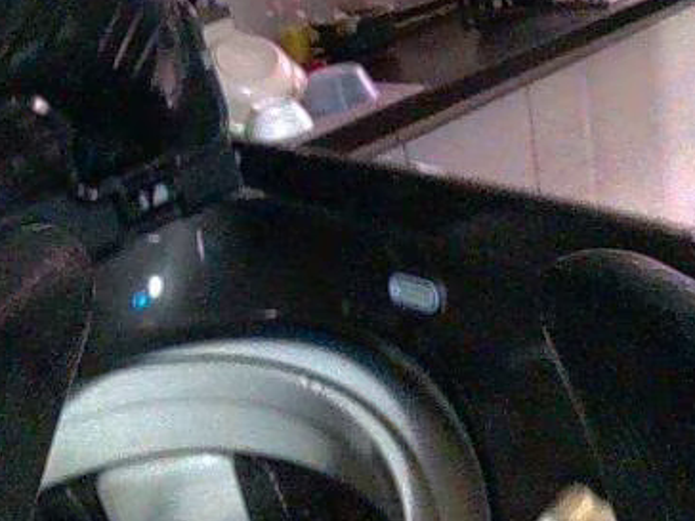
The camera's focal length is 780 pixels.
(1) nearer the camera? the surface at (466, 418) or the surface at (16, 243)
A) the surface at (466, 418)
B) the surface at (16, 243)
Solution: B
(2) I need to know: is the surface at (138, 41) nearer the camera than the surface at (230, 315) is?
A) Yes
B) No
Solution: A
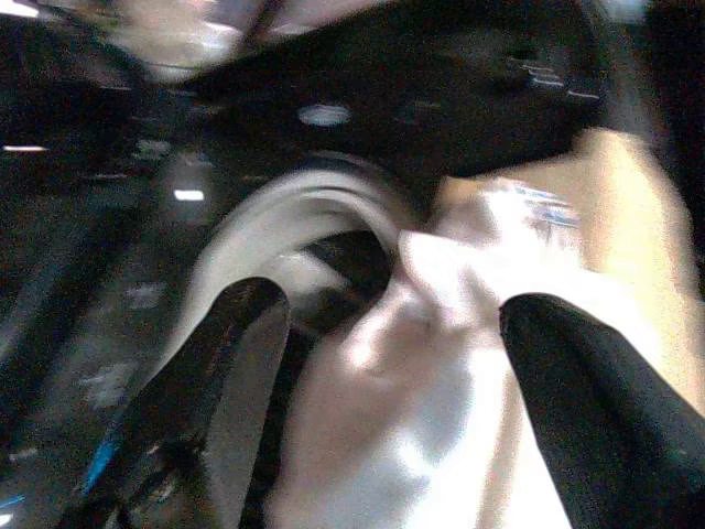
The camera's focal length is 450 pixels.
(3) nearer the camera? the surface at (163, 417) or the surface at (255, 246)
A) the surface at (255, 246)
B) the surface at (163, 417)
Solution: B
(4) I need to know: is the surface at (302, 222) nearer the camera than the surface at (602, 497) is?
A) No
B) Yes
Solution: A
